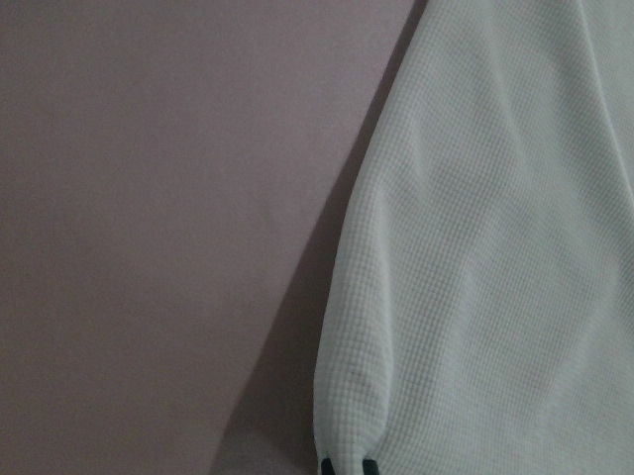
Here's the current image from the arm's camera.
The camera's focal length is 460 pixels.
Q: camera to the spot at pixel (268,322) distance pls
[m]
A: 0.161 m
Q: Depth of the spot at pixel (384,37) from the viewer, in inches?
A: 7.4 in
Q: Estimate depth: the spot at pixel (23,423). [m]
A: 0.132 m
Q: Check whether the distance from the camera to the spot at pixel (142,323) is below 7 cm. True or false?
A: false
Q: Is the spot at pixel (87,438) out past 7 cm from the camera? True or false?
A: true
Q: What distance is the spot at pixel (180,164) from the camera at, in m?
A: 0.154 m
